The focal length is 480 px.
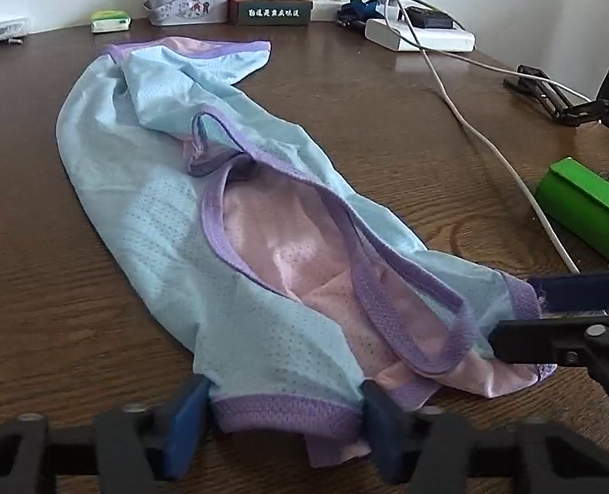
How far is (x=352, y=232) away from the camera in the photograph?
215mm

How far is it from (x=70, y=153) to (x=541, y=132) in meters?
0.400

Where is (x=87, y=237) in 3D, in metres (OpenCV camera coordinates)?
(-0.107, -0.006, 0.224)

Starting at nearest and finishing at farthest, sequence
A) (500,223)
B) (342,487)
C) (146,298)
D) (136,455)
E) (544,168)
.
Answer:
(136,455)
(342,487)
(146,298)
(500,223)
(544,168)

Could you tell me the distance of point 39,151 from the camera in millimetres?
287

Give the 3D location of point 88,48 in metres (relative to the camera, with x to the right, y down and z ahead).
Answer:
(-0.241, -0.229, 0.478)

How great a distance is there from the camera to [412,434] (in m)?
0.096

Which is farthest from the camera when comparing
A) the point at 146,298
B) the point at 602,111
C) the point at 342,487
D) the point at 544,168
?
the point at 602,111

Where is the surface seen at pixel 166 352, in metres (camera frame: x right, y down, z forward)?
(-0.052, 0.040, 0.177)

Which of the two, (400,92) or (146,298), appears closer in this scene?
(146,298)

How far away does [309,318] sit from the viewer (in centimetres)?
15.8

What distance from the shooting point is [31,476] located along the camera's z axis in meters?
0.064

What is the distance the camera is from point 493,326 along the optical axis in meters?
0.177

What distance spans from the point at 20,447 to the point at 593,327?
16.6cm

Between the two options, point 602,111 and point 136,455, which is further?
point 602,111

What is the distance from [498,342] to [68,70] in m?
0.445

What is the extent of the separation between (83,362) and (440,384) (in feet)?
0.446

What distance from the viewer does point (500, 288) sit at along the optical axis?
183 mm

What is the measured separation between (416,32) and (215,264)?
1.573ft

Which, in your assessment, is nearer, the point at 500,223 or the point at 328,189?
the point at 328,189

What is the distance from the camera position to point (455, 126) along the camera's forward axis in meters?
0.387

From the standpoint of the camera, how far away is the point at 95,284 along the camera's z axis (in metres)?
0.200
